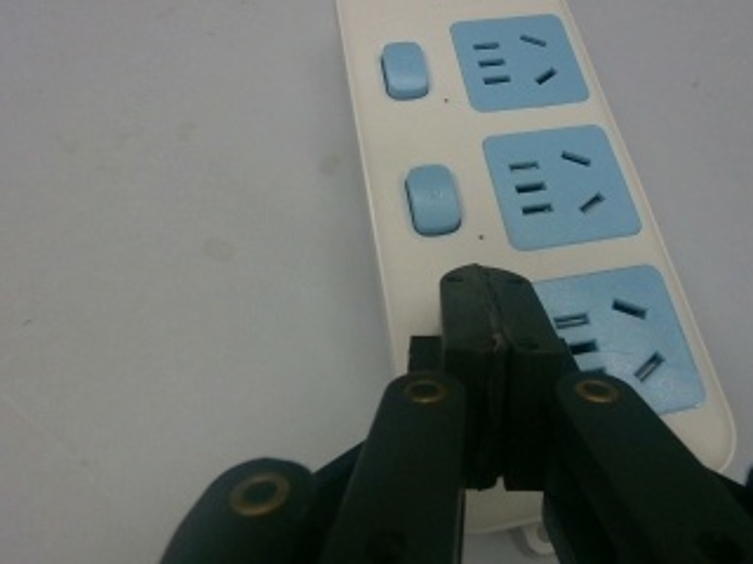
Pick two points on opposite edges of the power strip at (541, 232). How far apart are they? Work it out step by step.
Real span ≈ 6.9 cm
Opposite edges: (379, 258), (651, 215)
Span in pixels = sqrt((651 - 379)^2 + (258 - 215)^2) = 275 px
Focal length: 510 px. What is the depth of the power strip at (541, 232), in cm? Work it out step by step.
Depth = focal length * real span / span in pixels = 510 * 6.9 / 275 = 12.8 cm
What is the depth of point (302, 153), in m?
0.163
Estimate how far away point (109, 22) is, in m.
0.179
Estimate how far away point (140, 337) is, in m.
0.137
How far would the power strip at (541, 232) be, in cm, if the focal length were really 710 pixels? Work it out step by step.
Depth = focal length * real span / span in pixels = 710 * 6.9 / 275 = 17.8 cm
